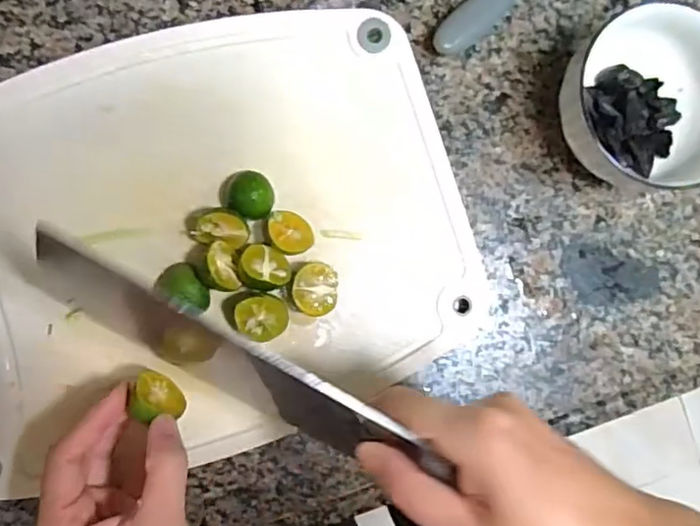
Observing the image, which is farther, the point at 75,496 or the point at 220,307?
the point at 220,307

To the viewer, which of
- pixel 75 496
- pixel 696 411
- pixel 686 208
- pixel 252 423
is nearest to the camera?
pixel 75 496

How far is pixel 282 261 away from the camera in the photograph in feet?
1.17

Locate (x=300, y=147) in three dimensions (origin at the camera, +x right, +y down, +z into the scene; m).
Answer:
(-0.031, -0.073, 0.371)

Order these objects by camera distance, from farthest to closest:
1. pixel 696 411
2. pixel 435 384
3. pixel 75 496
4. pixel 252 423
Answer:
pixel 696 411 → pixel 435 384 → pixel 252 423 → pixel 75 496

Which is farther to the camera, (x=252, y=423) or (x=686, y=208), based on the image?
(x=686, y=208)

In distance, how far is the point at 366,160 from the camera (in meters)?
0.38

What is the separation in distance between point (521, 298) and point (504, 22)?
188mm

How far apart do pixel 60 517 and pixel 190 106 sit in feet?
0.78

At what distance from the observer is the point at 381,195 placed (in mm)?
383

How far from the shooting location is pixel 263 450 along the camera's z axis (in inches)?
14.70

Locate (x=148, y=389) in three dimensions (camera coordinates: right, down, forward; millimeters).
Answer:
(-110, 69, 316)

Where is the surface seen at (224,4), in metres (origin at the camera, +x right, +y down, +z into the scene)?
(-0.081, -0.167, 0.372)

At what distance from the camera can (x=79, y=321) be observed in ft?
1.12

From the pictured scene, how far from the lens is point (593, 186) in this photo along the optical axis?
0.42m

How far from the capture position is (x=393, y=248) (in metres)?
0.39

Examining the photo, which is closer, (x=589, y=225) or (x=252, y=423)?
(x=252, y=423)

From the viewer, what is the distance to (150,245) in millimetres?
351

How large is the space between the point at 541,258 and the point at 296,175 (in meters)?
0.17

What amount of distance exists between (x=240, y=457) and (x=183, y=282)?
0.387 ft

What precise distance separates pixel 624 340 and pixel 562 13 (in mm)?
229

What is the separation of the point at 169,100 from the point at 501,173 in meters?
0.22

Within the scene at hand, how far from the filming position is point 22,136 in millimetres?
335
